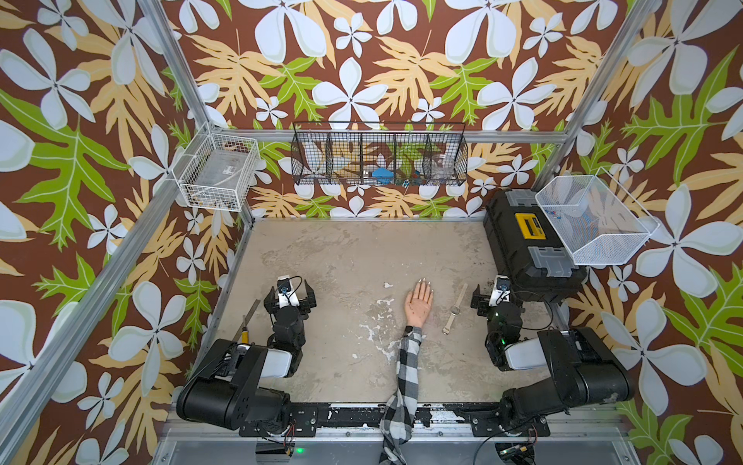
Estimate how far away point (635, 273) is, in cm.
71.0
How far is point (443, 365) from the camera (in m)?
0.857
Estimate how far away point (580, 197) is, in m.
0.903
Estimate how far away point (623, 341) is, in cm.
74.8
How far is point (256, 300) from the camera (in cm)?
98.7
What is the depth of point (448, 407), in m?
0.786
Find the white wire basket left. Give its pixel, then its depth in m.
(216, 172), 0.866 m
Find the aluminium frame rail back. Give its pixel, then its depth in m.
(283, 131), 0.949 m
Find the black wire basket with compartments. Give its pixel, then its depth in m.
(351, 153), 1.001 m
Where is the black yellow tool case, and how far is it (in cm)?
(533, 263), 86.9 cm
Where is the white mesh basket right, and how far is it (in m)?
(598, 222), 0.835 m
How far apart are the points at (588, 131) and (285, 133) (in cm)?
97.0
